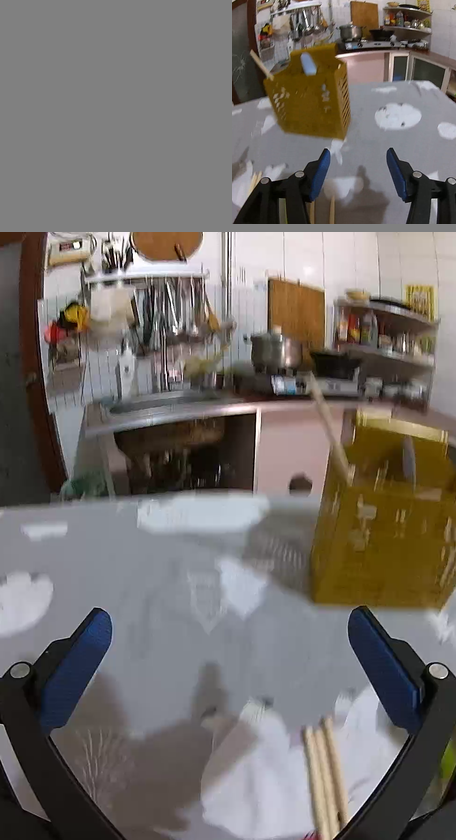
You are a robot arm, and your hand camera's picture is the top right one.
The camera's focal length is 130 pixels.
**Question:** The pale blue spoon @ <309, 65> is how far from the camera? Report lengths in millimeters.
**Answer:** Roughly 223 mm.

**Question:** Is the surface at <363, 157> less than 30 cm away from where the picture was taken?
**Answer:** Yep.

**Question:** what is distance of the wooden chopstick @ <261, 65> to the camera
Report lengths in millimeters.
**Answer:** Roughly 198 mm.

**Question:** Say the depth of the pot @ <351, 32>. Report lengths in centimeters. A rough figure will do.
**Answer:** Roughly 109 cm.

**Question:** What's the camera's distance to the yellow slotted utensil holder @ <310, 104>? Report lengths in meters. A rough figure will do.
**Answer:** Roughly 0.20 m.

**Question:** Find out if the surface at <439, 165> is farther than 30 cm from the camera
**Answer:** Nope.

